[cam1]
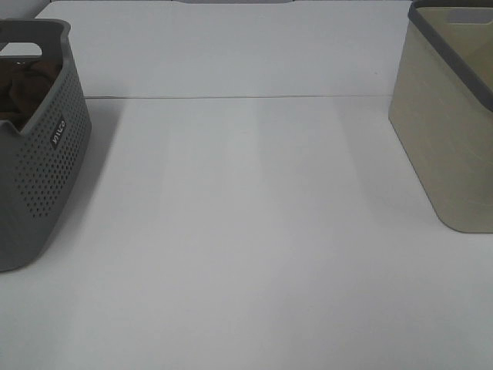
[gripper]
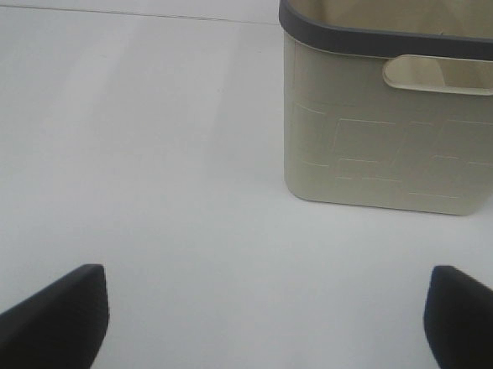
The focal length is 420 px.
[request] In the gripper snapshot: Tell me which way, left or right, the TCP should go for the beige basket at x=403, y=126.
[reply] Right
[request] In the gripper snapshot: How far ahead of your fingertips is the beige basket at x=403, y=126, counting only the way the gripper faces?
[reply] 23.5 cm
